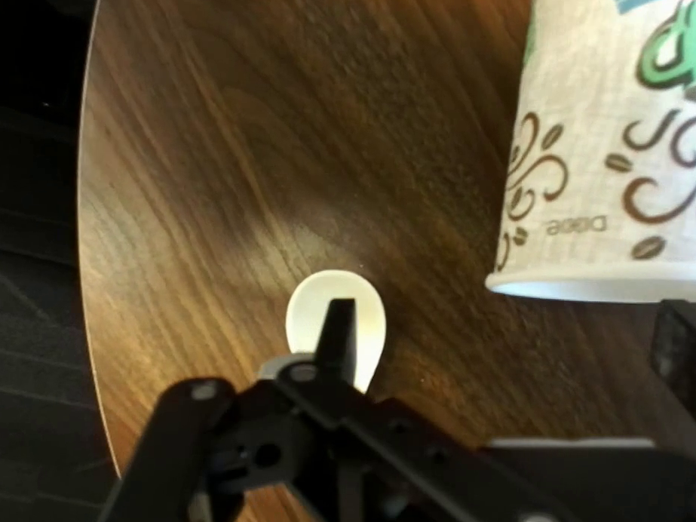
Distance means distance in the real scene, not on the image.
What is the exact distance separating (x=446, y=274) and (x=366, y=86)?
0.265 ft

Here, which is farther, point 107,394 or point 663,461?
point 107,394

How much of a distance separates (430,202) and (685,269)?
0.346ft

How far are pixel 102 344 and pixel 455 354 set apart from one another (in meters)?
0.137

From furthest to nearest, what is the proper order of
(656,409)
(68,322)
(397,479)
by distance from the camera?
(68,322) > (656,409) > (397,479)

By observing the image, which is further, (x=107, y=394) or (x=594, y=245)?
(x=107, y=394)

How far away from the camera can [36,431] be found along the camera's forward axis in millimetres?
1312

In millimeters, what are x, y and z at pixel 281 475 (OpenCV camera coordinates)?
(-14, 45, 118)

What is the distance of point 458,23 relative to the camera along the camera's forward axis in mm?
217

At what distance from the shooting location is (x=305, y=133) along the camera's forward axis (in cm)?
22.0

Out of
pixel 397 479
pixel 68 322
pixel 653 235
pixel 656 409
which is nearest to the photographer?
pixel 397 479

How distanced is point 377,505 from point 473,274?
129 mm

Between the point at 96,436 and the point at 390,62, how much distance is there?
1.316 meters

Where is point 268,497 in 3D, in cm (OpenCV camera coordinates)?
(-3.0, 9.3, 22.0)

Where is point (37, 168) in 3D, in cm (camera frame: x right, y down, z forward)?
(-68.3, -20.5, 129.6)

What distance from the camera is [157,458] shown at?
0.303ft

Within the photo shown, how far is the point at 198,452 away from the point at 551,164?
11.7cm

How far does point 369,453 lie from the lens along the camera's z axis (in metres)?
0.087

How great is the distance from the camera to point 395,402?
9.6cm

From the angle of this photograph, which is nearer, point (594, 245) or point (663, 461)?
point (663, 461)

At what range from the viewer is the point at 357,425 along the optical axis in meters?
0.091

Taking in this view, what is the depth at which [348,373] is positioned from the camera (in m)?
0.132

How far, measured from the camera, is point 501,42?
216 millimetres
